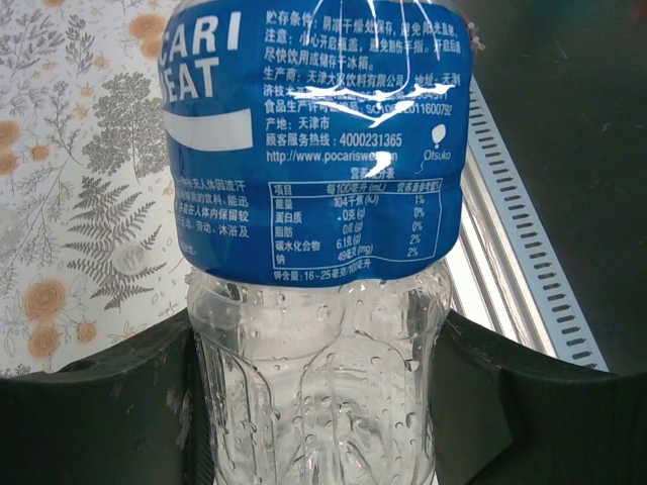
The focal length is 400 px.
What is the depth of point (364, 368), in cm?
9.5
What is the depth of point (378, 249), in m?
0.07
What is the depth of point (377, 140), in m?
0.07
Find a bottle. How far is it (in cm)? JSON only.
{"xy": [315, 113], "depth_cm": 6.1}
